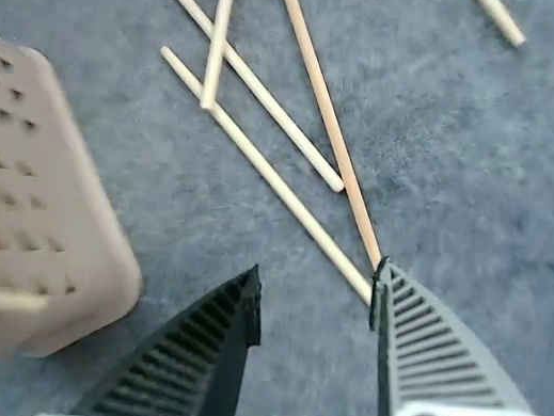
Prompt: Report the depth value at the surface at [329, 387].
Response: 19.6 cm

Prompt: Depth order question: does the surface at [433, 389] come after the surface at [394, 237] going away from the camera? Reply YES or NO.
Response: NO

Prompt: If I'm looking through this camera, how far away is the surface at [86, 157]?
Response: 22.2 cm

